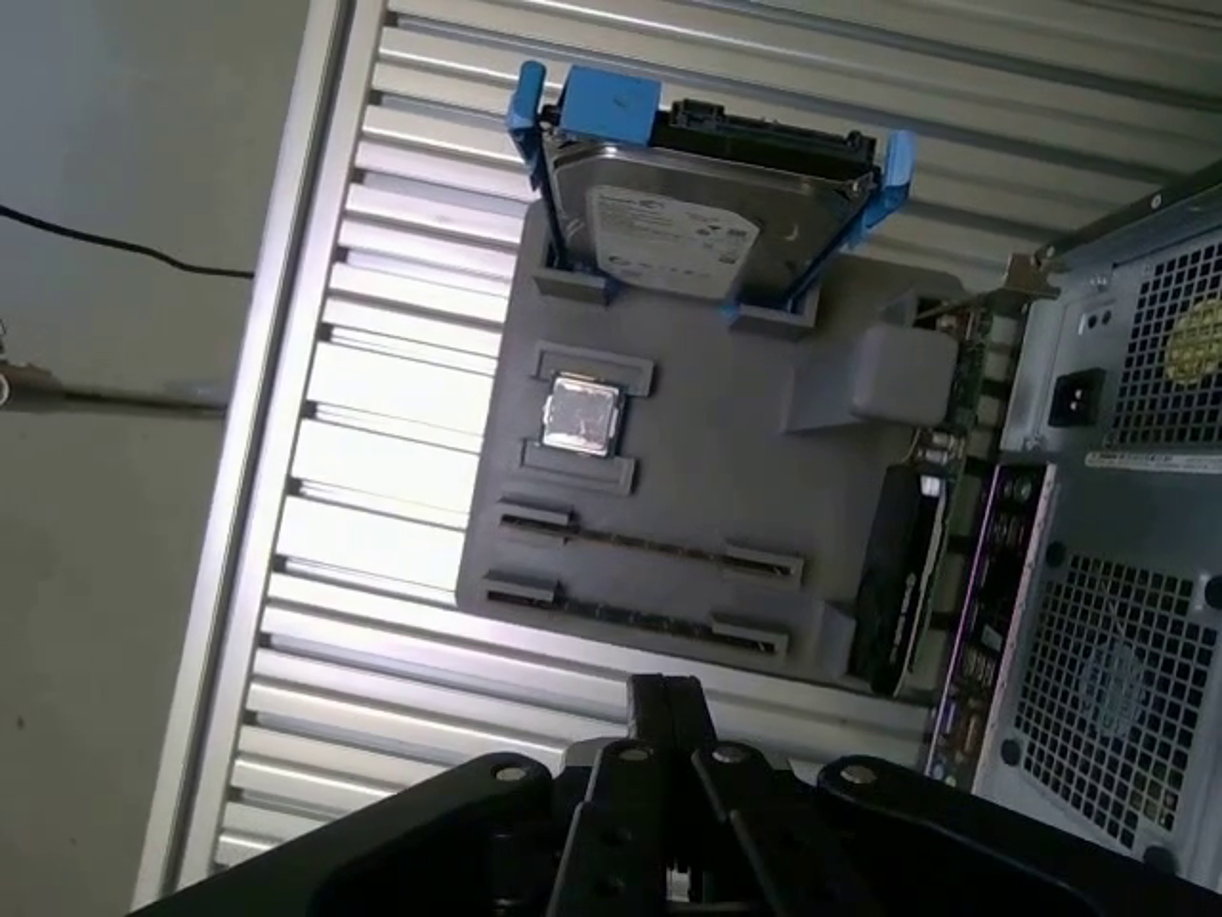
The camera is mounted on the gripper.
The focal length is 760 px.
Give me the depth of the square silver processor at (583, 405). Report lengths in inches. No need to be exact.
Approx. 14 inches
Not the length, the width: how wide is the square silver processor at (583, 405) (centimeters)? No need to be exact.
Approx. 3 centimeters
